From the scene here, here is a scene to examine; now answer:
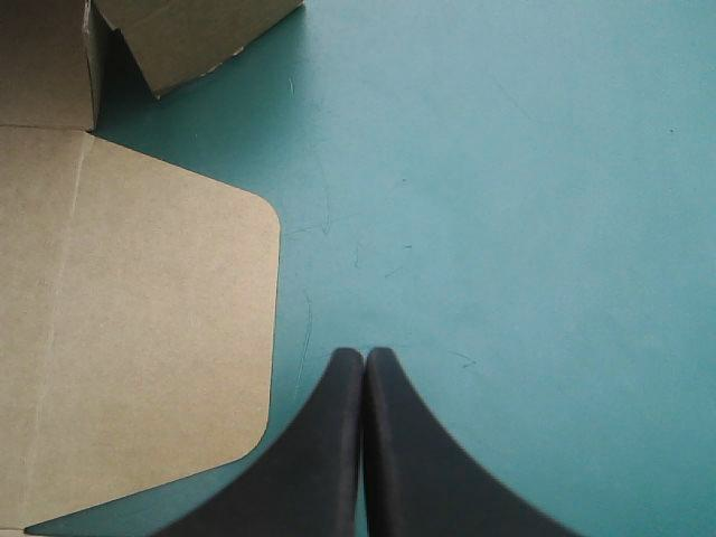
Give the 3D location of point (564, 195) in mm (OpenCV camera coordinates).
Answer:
(110, -25, 293)

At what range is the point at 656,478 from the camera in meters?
0.26

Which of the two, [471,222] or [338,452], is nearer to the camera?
[338,452]

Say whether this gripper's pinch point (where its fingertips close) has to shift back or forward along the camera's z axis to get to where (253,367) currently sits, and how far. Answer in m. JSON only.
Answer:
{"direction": "forward", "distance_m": 0.136}

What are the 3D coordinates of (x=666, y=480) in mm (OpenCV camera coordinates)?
(145, 111, 260)

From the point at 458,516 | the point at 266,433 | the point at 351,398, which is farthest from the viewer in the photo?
the point at 266,433

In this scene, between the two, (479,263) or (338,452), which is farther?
(479,263)

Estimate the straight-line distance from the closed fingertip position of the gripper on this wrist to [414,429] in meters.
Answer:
0.04

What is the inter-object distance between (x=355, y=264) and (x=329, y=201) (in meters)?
0.04

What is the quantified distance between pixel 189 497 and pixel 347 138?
0.604 ft

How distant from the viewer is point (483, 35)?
0.31m

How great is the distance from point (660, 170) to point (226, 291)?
0.784ft

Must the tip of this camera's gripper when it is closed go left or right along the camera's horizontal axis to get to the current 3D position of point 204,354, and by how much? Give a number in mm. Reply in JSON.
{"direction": "left", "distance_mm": 72}

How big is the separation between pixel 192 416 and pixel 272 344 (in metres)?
0.05

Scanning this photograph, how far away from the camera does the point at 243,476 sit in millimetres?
73

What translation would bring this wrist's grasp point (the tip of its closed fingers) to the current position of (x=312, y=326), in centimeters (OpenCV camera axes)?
(-2.2, 0.8, 14.2)

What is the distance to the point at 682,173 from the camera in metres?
0.30

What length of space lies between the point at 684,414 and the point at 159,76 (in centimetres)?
29.6

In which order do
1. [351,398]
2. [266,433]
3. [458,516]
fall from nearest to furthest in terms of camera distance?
[458,516] → [351,398] → [266,433]

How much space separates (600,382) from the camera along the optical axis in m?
0.27

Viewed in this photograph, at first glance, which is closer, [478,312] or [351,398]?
[351,398]

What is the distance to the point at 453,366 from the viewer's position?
0.870 ft

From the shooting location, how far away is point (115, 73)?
286 mm

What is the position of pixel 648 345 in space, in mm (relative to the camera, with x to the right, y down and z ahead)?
(145, 51, 277)

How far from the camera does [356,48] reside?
0.994 feet

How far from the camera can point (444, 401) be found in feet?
0.86

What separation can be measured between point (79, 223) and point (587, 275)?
9.92 inches
